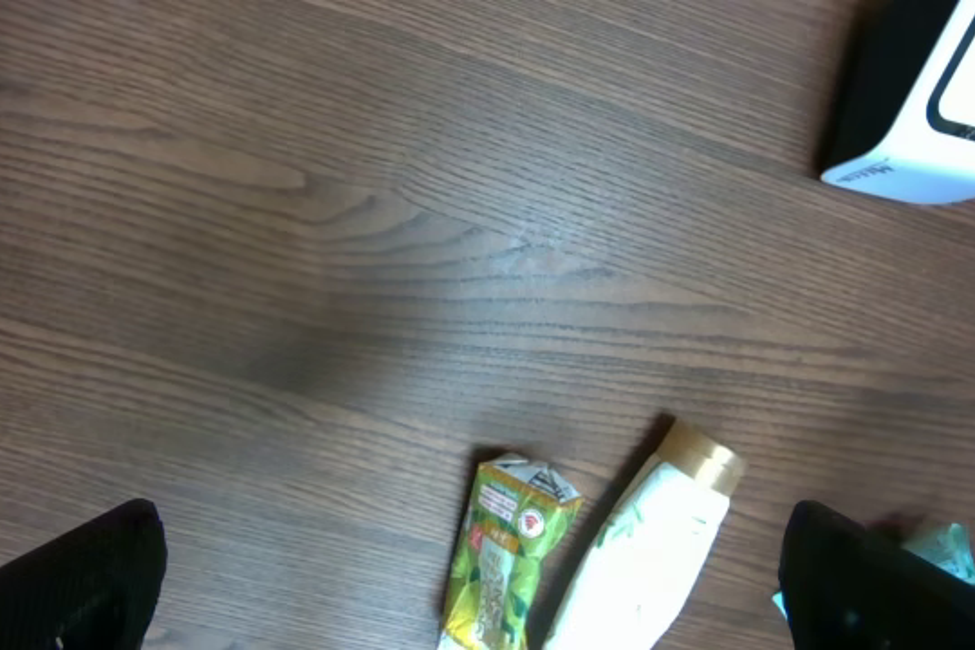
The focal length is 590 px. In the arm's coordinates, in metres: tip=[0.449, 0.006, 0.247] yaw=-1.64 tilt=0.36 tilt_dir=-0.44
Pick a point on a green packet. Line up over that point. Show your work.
Green packet: at (522, 502)
Where the gripper would land: (401, 333)
Gap right in the picture ≈ 0.063 m
Gap up in the picture ≈ -0.086 m
Picture right, in the arm's axes = (cos(yaw), sin(yaw)) = (cos(-1.64), sin(-1.64)) = (-0.069, -0.998)
Picture up, in the arm's axes = (-sin(yaw), cos(yaw)) = (0.998, -0.069)
Move = gap right · picture right + gap up · picture up = 0.063 · (-0.069, -0.998) + (-0.086) · (0.998, -0.069) = (-0.090, -0.057) m
Goal = tip + move = (0.449, 0.006) + (-0.090, -0.057) = (0.359, -0.051) m
Length of the move = √((-0.090)² + (-0.057)²) = 0.107 m
Lined up before the move (within 0.02 m)? 0.107 ≥ 0.02, so no
